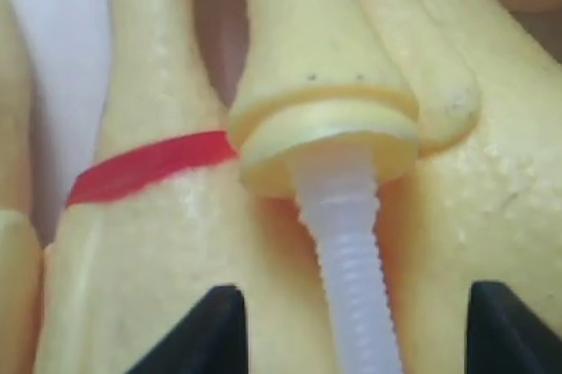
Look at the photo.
EE-frame delta to the white ribbed tube at [334, 176]: left: 0.006 m, up: 0.021 m, forward: 0.023 m
